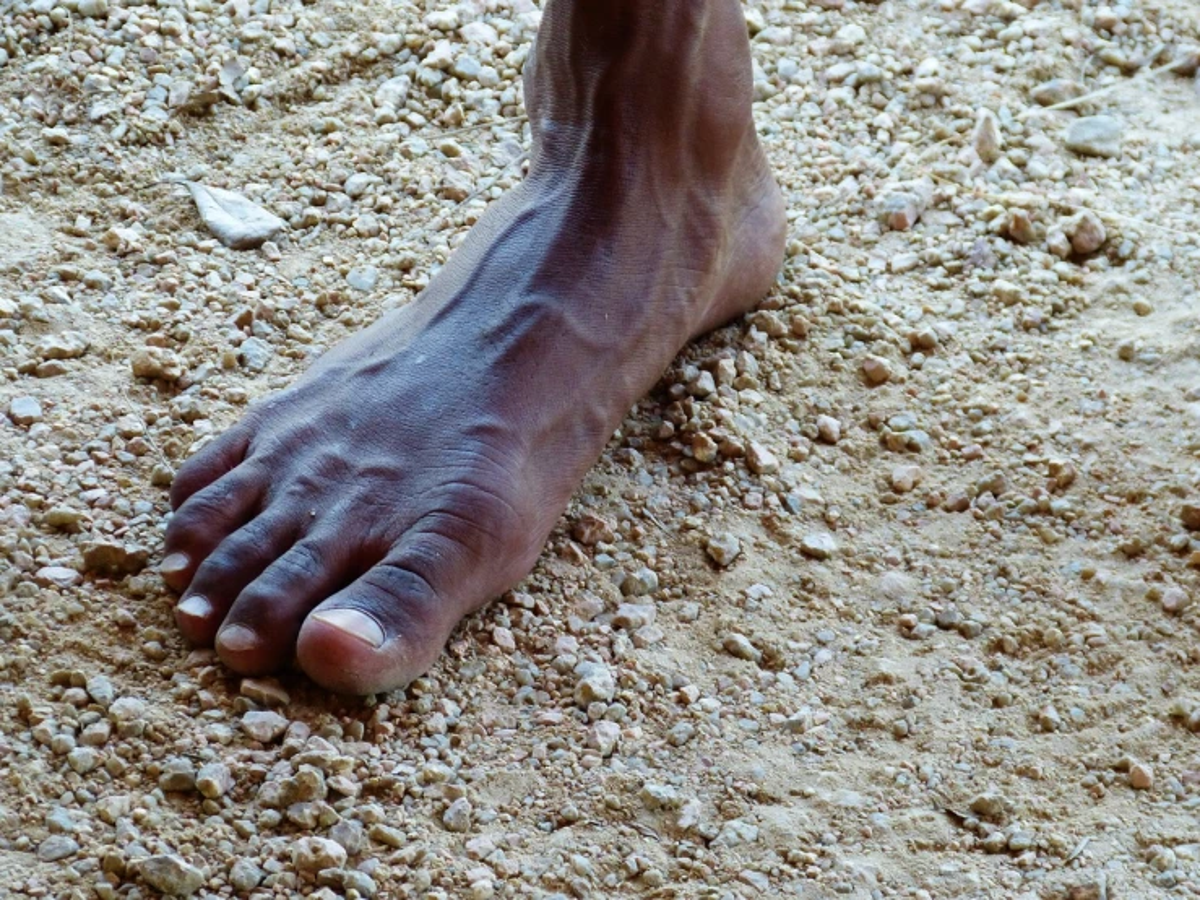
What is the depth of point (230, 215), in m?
1.171
